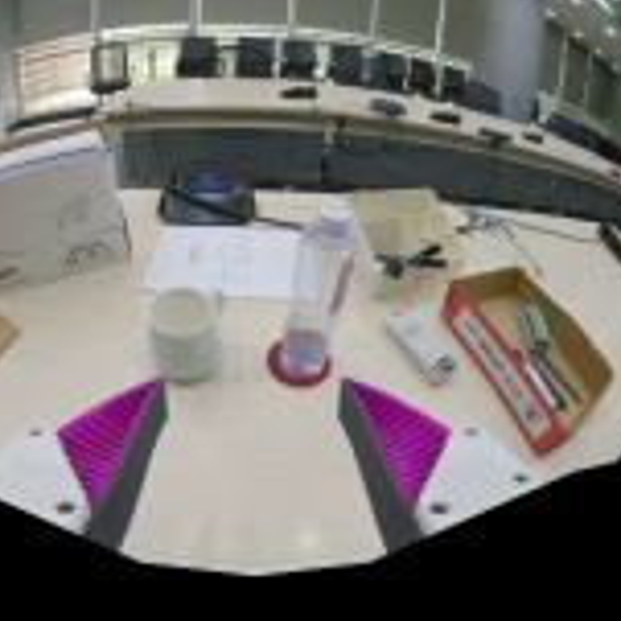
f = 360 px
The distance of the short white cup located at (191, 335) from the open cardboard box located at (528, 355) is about 566mm.
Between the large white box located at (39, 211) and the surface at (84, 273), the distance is 151mm.
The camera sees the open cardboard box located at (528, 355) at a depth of 563mm.
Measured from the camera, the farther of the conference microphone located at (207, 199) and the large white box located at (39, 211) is the conference microphone.
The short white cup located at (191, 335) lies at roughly 384mm from the camera.
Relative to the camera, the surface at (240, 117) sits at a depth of 1595mm.
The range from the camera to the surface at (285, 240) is 711mm.
